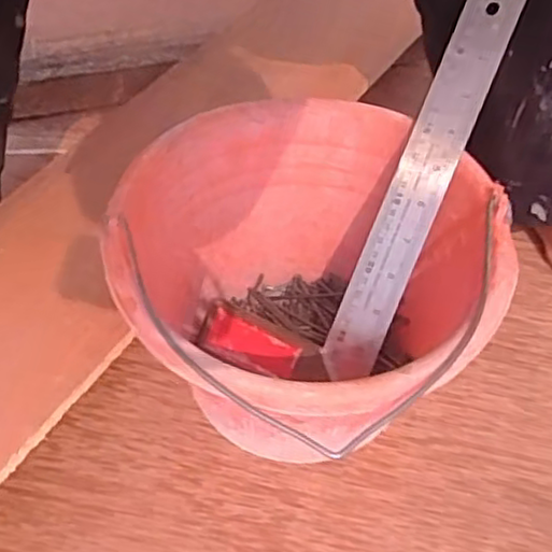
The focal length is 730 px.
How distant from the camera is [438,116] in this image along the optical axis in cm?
48.1

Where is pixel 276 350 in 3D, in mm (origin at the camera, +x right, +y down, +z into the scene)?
(0, 52, 513)

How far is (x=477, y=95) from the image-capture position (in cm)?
47.1

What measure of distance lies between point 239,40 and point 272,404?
48.8 centimetres

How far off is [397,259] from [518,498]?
0.579ft

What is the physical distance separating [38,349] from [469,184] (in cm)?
30.5

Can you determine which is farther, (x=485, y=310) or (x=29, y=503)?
(x=29, y=503)

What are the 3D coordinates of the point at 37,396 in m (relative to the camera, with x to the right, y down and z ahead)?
(-0.154, 0.078, 0.472)

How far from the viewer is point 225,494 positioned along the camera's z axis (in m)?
0.491

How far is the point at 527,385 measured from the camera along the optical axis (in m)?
0.552

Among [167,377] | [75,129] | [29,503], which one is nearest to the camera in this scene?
[29,503]

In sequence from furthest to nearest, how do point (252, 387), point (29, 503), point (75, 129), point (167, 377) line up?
point (75, 129) → point (167, 377) → point (29, 503) → point (252, 387)

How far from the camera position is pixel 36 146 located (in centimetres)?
71.4

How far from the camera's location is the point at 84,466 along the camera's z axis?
1.649 feet

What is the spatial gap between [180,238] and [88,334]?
0.092 metres

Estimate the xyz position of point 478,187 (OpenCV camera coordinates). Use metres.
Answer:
(0.127, -0.056, 0.463)

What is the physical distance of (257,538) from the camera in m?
0.471

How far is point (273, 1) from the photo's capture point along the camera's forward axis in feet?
2.637

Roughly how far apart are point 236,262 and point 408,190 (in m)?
0.159

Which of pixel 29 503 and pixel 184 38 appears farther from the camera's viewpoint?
pixel 184 38

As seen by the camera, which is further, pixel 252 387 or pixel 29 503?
pixel 29 503

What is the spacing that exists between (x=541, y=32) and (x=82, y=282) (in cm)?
35.4

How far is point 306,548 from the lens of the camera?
46.9 centimetres
